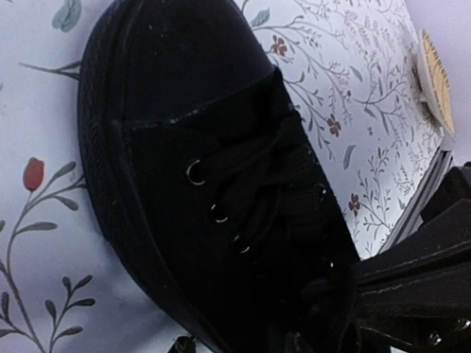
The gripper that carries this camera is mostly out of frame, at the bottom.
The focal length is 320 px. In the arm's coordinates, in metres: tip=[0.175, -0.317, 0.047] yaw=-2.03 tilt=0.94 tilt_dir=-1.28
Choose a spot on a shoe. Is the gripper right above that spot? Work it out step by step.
Shoe: at (217, 209)
Spot straight below the gripper: (207, 338)
Offset right in the image ≈ -0.003 m
Offset up in the image ≈ 0.045 m
Image right, in the arm's axes = (cos(yaw), sin(yaw)) = (cos(-2.03), sin(-2.03)) = (-0.443, -0.896)
Image up, in the arm's axes = (-sin(yaw), cos(yaw)) = (0.896, -0.443)
Move = offset right · image right + offset up · image up = -0.003 · (-0.443, -0.896) + 0.045 · (0.896, -0.443) = (0.042, -0.017) m
Target = tip + move = (0.175, -0.317) + (0.042, -0.017) = (0.217, -0.334) m
Distance to move = √(0.042² + (-0.017)²) = 0.045 m
Lined up (within 0.02 m)? 0.045 ≥ 0.02, so no
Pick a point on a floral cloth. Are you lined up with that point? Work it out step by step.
Floral cloth: at (50, 333)
Spot straight below the gripper: (207, 338)
Offset right in the image ≈ -0.050 m
Offset up in the image ≈ 0.001 m
Image right, in the arm's axes = (cos(yaw), sin(yaw)) = (cos(-2.03), sin(-2.03)) = (-0.443, -0.896)
Image up, in the arm's axes = (-sin(yaw), cos(yaw)) = (0.896, -0.443)
Move = offset right · image right + offset up · image up = -0.050 · (-0.443, -0.896) + 0.001 · (0.896, -0.443) = (0.023, 0.044) m
Target = tip + move = (0.175, -0.317) + (0.023, 0.044) = (0.198, -0.273) m
Distance to move = √(0.023² + 0.044²) = 0.050 m
Lined up (within 0.02 m)? 0.050 ≥ 0.02, so no
